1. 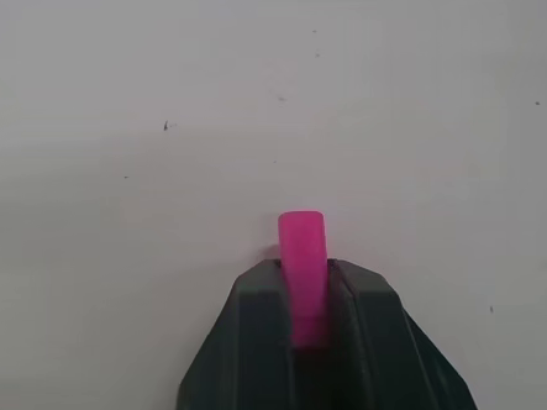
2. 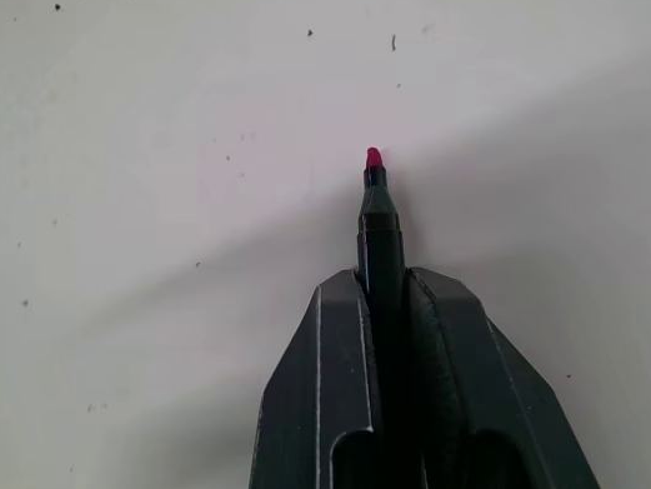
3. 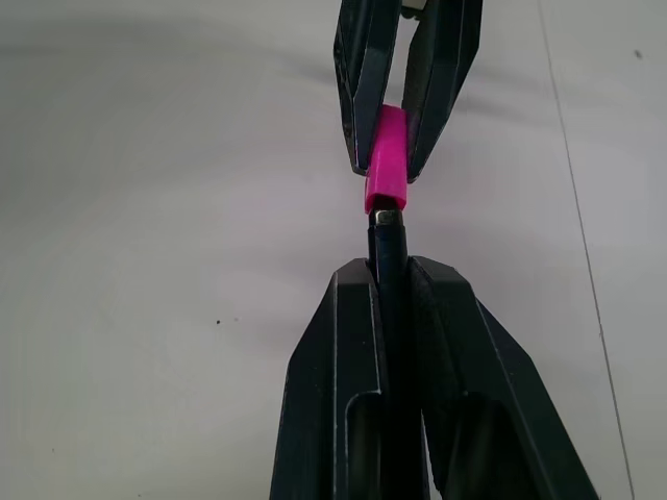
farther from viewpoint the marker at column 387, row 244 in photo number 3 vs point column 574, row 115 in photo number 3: point column 574, row 115 in photo number 3
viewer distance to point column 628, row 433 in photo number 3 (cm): 21
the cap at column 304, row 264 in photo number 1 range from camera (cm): 9
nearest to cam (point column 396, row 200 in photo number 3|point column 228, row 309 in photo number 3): point column 396, row 200 in photo number 3
